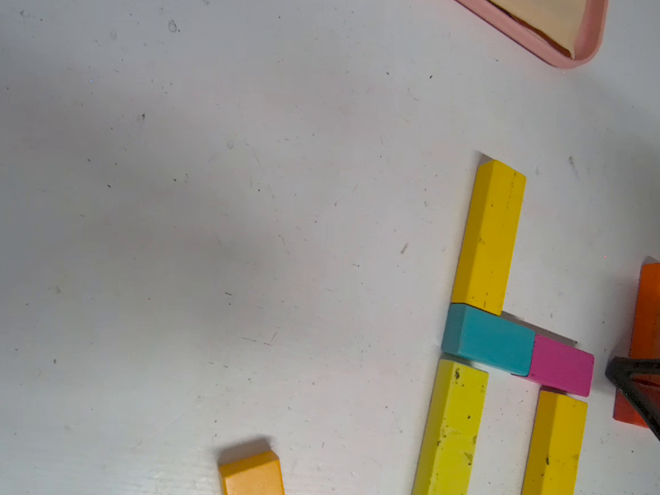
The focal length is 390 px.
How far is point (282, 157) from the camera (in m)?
0.21
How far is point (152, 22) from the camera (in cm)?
18.9
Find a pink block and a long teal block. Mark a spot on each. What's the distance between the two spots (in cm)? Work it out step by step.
Pink block: at (561, 369), depth ≈ 25.9 cm
Long teal block: at (488, 341), depth ≈ 23.7 cm
Difference across the image ≈ 6.3 cm
Depth difference = 25.9 - 23.7 = 2.2 cm
Total distance = √(difference across the image² + depth difference²) = √(6.3² + 2.2²) = 6.7 cm
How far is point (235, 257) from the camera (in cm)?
20.0
